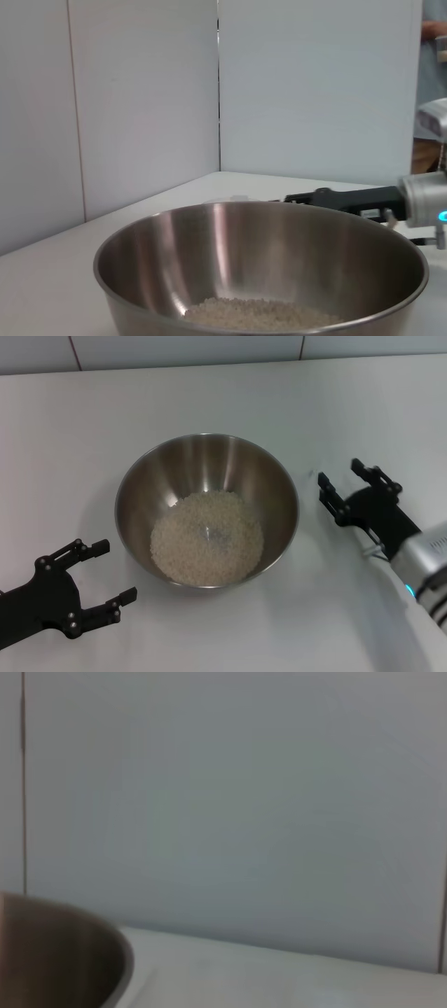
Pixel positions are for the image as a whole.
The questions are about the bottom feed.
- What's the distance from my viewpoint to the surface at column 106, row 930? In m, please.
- roughly 0.222 metres
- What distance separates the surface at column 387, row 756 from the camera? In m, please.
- roughly 0.454 metres
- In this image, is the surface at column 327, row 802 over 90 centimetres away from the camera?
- no
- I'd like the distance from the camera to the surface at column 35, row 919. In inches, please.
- roughly 9.8 inches
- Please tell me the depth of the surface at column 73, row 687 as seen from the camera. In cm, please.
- roughly 54.5 centimetres
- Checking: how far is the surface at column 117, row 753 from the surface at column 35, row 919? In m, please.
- roughly 0.312 metres
